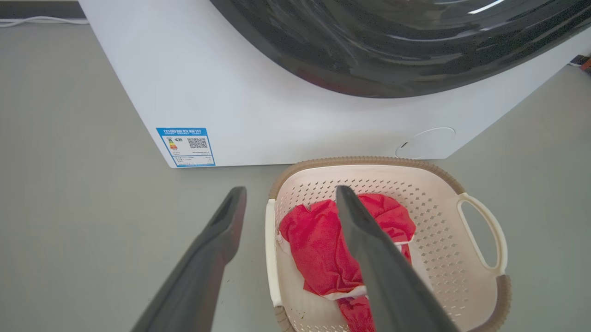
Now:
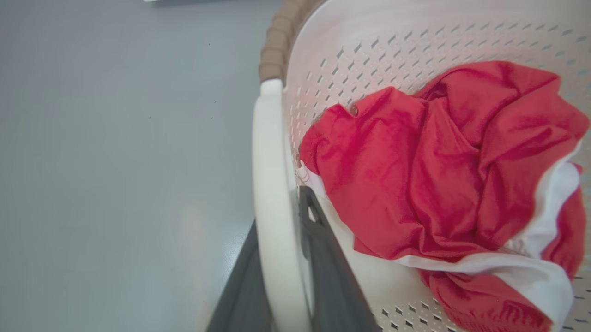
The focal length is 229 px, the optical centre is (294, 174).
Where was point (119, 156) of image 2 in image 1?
[189, 223]
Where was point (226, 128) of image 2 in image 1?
[250, 215]
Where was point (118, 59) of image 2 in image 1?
[199, 172]
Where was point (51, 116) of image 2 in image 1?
[157, 197]
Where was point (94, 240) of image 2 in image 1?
[165, 270]
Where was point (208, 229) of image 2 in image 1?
[230, 272]
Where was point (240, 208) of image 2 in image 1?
[251, 261]
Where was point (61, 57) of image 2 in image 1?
[168, 167]
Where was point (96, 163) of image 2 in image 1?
[176, 226]
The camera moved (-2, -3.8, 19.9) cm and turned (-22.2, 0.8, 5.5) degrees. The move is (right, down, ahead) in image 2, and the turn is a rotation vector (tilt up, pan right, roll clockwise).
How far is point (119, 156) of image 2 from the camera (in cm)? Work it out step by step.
Same point in image 1: (189, 223)
Lens distortion: small
With the camera's turn undone = (189, 223) rotated by (22.2, -0.8, -5.5) degrees = (188, 143)
Disparity in x = 188 − 119 = 69 px
Pixels from centre = 188 − 294 = -106 px
Depth = (focal length × move right − pixels from centre × move ahead) ÷ disparity = (229 × (-2) − (-106) × 19.9) ÷ 69 = (-458 − (-2109.4)) ÷ 69 = 1651.4 ÷ 69 = 23.9 cm
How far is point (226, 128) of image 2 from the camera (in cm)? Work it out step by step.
Same point in image 1: (250, 215)
Lens distortion: small
With the camera's turn undone = (250, 215) rotated by (22.2, -0.8, -5.5) degrees = (246, 130)
Disparity in x = 246 − 226 = 20 px
Pixels from centre = 246 − 294 = -48 px
Depth = (focal length × move right − pixels from centre × move ahead) ÷ disparity = (229 × (-2) − (-48) × 19.9) ÷ 20 = (-458 − (-955.2)) ÷ 20 = 497.2 ÷ 20 = 24.9 cm
